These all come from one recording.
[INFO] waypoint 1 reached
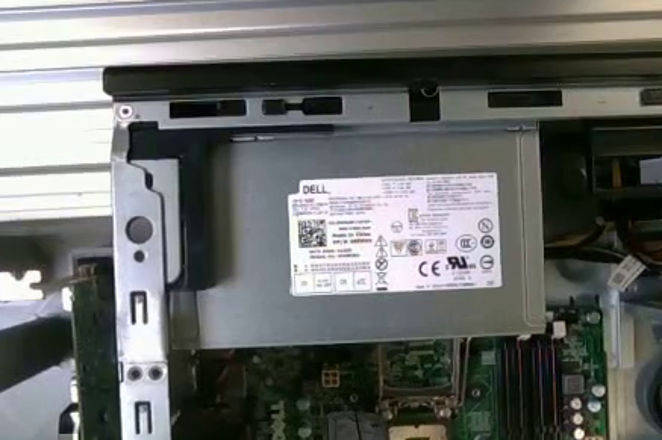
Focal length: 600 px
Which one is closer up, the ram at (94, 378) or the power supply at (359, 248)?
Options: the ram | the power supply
the power supply

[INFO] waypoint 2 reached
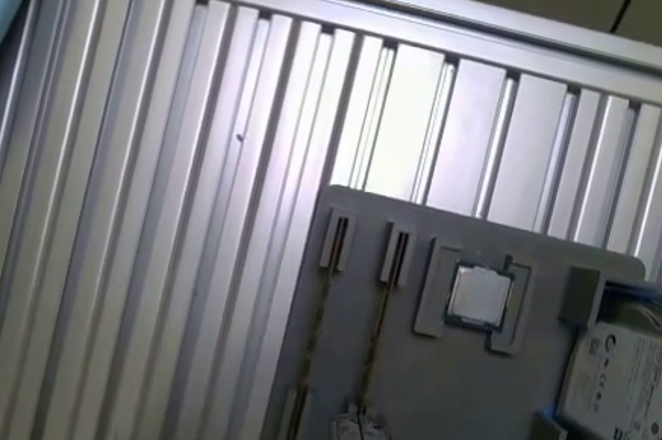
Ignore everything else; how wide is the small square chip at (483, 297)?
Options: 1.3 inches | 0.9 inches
1.3 inches

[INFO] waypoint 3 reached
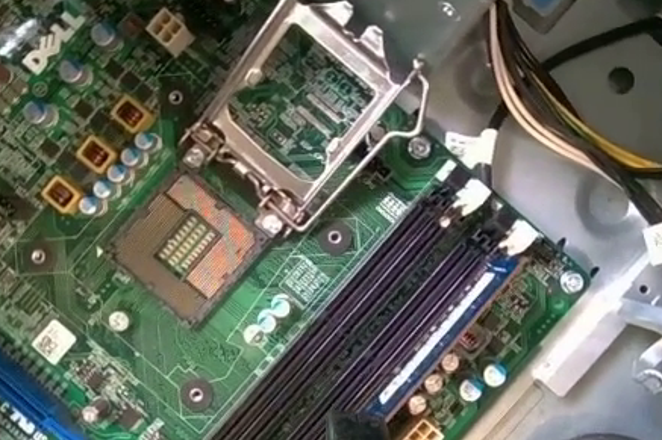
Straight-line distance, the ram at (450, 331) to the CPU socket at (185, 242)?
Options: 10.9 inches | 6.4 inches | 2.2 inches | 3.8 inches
3.8 inches

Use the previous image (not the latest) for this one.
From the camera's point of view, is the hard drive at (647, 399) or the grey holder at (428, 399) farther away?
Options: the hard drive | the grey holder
the grey holder

